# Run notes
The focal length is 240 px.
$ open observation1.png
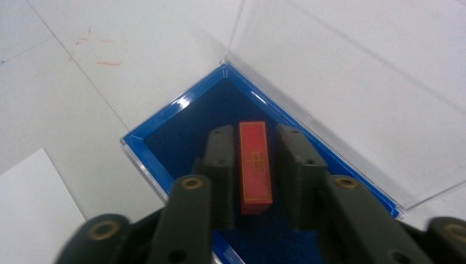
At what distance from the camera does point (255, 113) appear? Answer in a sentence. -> It's about 14.6 cm away.
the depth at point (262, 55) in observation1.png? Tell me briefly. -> Somewhere near 18.5 cm.
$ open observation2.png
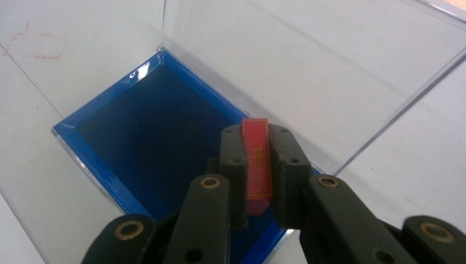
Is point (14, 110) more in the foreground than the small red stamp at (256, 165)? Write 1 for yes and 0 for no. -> 0
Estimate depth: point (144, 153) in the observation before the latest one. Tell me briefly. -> About 13.5 cm from the camera.
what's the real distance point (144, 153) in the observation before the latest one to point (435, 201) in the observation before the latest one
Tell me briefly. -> Close to 17.1 cm.
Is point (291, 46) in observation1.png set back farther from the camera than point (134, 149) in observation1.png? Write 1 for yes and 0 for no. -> 1
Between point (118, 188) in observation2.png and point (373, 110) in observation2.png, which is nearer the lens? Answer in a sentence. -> The closer one is point (118, 188) in observation2.png.
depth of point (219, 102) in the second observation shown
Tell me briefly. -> Approximately 14.3 cm.
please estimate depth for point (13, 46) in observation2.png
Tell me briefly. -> Roughly 18.3 cm.
